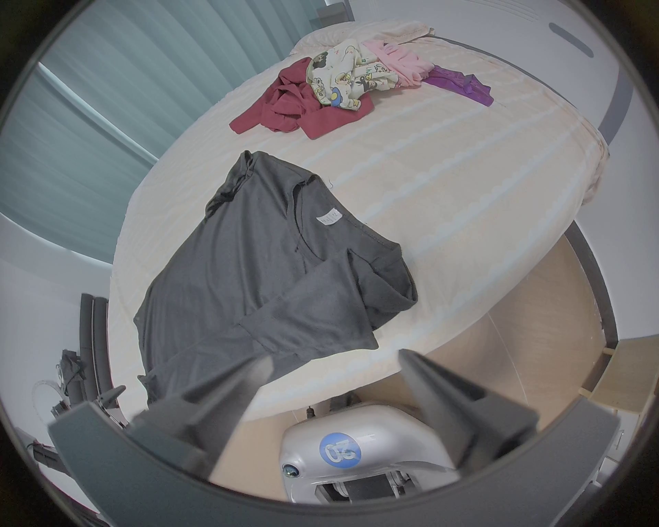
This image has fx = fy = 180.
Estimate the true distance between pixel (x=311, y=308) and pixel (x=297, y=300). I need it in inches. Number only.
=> 0.8
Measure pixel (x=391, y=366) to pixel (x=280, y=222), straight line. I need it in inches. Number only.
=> 9.8
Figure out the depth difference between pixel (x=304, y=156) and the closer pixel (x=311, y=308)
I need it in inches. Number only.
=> 3.5
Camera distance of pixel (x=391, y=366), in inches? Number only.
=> 7.2
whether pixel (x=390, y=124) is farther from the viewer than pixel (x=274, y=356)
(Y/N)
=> Y
